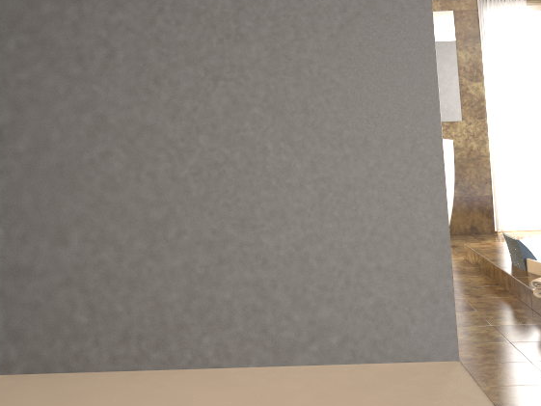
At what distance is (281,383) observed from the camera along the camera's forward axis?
4.30m

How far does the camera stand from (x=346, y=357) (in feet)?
14.9

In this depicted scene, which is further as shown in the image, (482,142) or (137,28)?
(482,142)

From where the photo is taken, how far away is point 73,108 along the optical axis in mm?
4388

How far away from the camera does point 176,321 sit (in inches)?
178

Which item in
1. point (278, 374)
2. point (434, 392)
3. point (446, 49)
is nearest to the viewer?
point (434, 392)

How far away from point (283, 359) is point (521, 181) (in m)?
4.54

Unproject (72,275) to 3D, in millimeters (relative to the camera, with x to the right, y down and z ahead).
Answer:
(-1022, 361, 4484)

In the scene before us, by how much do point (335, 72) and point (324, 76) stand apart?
0.19 ft

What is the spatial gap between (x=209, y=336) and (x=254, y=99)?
47.6 inches

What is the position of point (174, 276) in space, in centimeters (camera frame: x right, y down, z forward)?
(-50, 36, 449)

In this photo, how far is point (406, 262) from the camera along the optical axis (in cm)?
450

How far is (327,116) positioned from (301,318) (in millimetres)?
1025

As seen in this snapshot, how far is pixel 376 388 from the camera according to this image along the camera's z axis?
420 cm

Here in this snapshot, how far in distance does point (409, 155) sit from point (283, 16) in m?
0.97

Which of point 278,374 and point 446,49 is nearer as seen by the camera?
point 278,374

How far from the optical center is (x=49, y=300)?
14.8 ft

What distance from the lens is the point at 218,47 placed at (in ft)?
14.3

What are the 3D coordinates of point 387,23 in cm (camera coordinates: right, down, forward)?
(62, -93, 436)

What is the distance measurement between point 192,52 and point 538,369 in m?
2.28

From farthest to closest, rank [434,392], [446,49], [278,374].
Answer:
[446,49] → [278,374] → [434,392]

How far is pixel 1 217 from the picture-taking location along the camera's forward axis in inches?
175
